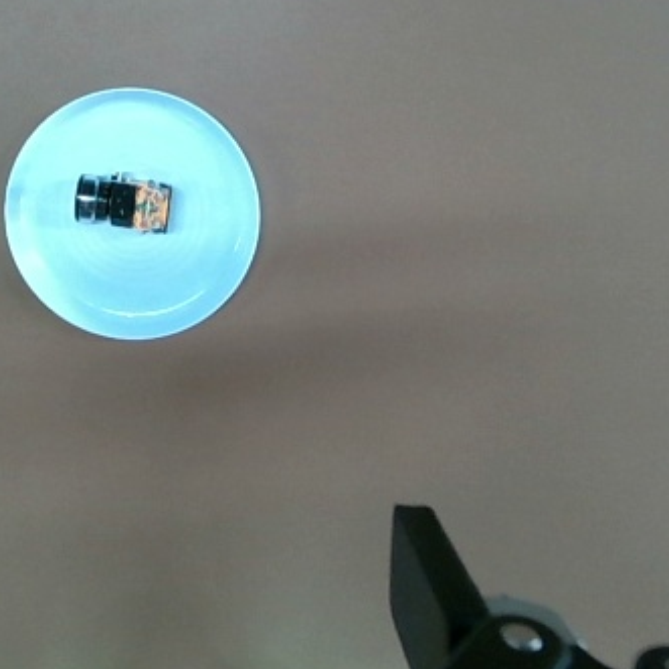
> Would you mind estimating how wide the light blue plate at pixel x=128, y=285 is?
about 0.186 m
